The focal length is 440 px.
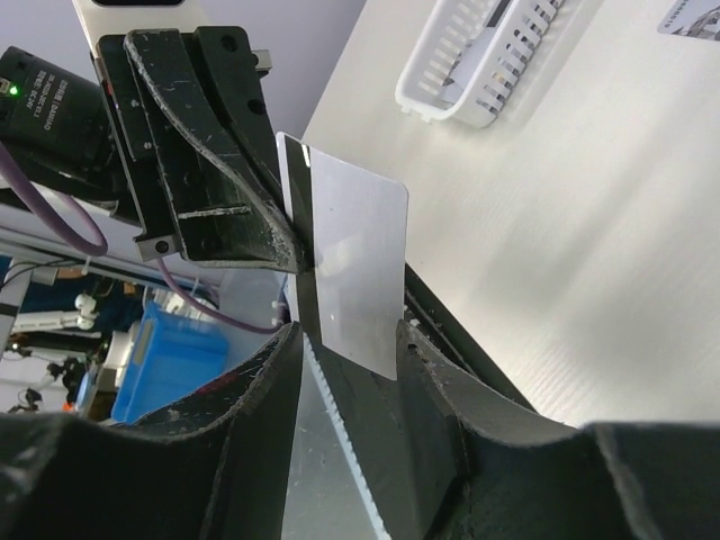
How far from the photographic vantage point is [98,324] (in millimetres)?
1219

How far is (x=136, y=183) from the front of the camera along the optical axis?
0.20 m

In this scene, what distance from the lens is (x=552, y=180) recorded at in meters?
0.27

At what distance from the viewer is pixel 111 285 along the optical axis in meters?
1.17

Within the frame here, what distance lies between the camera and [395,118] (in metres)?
0.45

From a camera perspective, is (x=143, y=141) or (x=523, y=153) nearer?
(x=143, y=141)

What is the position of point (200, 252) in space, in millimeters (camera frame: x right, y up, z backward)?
(-73, 10, -203)

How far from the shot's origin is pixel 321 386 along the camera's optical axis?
1.376 feet

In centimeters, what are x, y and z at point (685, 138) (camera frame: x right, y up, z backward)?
(15.8, 6.5, -21.1)

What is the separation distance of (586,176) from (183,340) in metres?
0.56

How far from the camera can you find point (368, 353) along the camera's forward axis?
147 mm

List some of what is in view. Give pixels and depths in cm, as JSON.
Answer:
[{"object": "blue crate", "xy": [169, 362], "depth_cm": 61.6}]

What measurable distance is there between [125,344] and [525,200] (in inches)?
49.76

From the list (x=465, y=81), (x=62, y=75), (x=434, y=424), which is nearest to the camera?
(x=434, y=424)

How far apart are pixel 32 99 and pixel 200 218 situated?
120mm

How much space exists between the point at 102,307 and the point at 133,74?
119.1 cm

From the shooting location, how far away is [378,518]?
1.016 feet

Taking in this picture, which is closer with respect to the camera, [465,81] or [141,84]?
[141,84]
